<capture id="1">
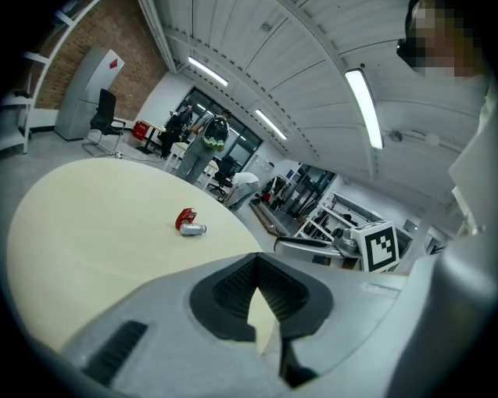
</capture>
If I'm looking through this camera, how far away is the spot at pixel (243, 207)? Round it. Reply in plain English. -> The camera is separated from the spot at pixel (243, 207) by 3.9 metres.
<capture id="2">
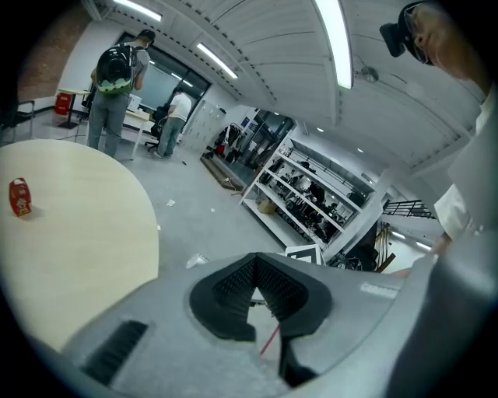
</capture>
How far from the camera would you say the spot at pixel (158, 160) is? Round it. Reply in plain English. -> In camera coordinates, the spot at pixel (158, 160) has a depth of 2.0 metres.
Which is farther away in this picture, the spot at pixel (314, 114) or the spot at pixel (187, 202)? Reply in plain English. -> Out of the spot at pixel (314, 114) and the spot at pixel (187, 202), the one further from the camera is the spot at pixel (314, 114).
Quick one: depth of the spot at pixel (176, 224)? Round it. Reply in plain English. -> The spot at pixel (176, 224) is at a depth of 1.2 metres.
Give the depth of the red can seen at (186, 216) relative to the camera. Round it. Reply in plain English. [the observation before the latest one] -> In camera coordinates, the red can seen at (186, 216) has a depth of 0.4 metres.
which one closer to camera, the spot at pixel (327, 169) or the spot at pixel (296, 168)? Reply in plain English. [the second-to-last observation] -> When the spot at pixel (327, 169) and the spot at pixel (296, 168) are compared by distance to the camera, the closer is the spot at pixel (327, 169).
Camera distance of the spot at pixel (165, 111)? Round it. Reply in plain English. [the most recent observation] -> As far as I can tell, the spot at pixel (165, 111) is 2.0 metres from the camera.
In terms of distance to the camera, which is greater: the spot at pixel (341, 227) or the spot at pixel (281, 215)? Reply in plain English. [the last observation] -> Of the spot at pixel (341, 227) and the spot at pixel (281, 215), the camera is farther from the spot at pixel (281, 215).
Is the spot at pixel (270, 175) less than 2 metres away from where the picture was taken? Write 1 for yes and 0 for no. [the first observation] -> 0
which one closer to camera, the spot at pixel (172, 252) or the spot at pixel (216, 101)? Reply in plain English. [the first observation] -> Of the spot at pixel (172, 252) and the spot at pixel (216, 101), nearest the camera position is the spot at pixel (172, 252).
